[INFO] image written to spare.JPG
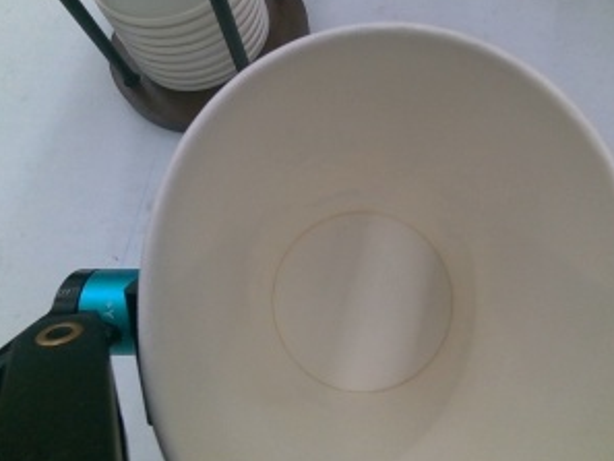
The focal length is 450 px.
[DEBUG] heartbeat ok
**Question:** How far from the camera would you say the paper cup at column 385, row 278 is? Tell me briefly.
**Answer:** Roughly 12.0 centimetres.

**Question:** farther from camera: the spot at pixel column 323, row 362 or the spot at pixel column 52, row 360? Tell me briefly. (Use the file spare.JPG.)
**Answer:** The spot at pixel column 323, row 362 is further.

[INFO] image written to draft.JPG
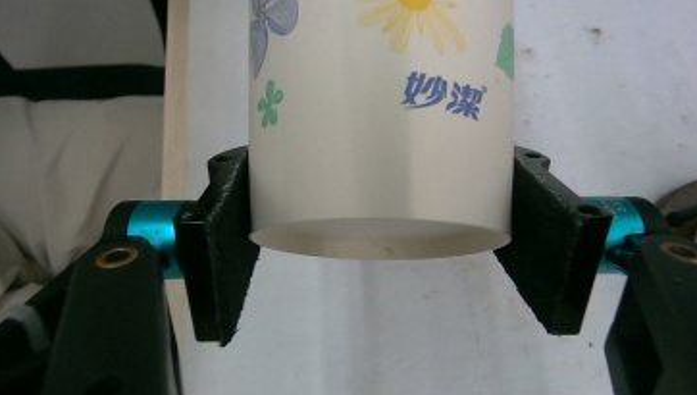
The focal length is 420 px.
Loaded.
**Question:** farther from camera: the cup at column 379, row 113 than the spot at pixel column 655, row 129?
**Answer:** No

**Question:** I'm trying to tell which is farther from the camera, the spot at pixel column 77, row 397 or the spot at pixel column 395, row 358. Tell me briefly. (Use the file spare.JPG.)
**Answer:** It's the spot at pixel column 395, row 358.

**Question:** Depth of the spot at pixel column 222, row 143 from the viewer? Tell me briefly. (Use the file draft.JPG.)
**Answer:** 23.4 centimetres, roughly.

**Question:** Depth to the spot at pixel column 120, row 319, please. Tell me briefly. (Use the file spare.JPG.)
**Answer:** Roughly 8.1 centimetres.

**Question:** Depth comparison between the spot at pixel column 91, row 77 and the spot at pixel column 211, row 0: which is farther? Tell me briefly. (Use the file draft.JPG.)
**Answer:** I think the spot at pixel column 91, row 77.

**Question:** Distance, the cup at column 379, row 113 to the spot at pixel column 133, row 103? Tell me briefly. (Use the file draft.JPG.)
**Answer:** I get 39.4 centimetres.

